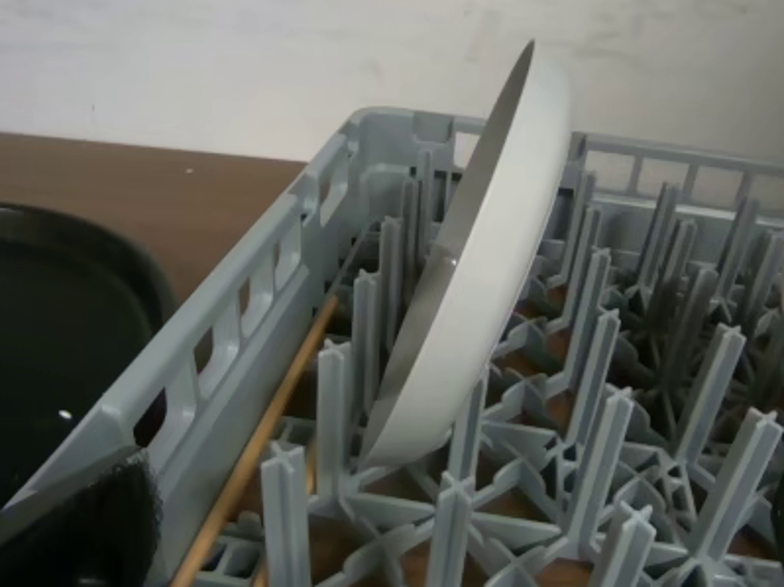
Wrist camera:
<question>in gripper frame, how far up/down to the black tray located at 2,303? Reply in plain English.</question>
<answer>For the arm to point straight at the black tray located at 2,303, its up/down shift in the gripper's own frame is 11.8 cm down.</answer>
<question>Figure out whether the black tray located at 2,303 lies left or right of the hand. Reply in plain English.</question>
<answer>Relative to the end effector, the black tray located at 2,303 falls on the left.</answer>
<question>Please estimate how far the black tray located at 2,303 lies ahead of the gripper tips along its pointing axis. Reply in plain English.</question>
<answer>The gripper's remaining advance to be level with the black tray located at 2,303 is 26.3 cm.</answer>
